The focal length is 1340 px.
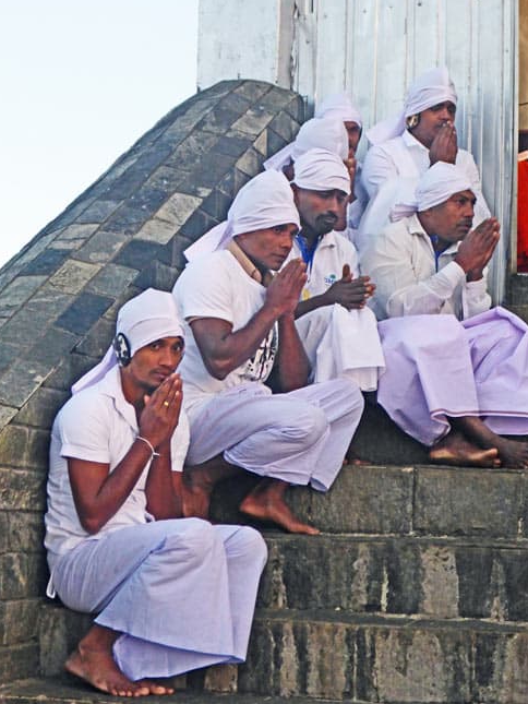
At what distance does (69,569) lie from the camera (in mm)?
4961

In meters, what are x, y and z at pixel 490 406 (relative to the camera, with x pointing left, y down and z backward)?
(-1.01, 0.24, -5.99)

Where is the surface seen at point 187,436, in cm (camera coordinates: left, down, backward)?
(31, 34, -538)

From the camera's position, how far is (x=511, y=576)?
503 centimetres

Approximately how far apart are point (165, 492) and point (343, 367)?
1153mm

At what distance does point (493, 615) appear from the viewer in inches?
198

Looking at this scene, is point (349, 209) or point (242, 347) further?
point (349, 209)

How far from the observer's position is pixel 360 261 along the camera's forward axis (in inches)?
265

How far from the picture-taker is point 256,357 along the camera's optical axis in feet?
19.1

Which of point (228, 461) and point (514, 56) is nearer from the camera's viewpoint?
point (228, 461)

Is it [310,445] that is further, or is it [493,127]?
[493,127]

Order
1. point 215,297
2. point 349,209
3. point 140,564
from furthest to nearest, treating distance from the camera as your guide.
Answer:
1. point 349,209
2. point 215,297
3. point 140,564

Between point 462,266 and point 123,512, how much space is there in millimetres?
2258

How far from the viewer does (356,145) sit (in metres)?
7.71

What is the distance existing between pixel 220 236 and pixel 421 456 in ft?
4.48

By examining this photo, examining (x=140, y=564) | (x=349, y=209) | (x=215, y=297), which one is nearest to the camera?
(x=140, y=564)

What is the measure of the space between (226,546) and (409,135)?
353 centimetres

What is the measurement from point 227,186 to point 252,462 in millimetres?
2015

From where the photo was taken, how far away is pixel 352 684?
4.82 m

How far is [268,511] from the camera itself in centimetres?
543

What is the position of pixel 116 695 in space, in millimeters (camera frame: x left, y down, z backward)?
(520, 1209, -4703)

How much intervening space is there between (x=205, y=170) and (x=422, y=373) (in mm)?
1777

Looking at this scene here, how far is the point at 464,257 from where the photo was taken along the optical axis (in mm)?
6409
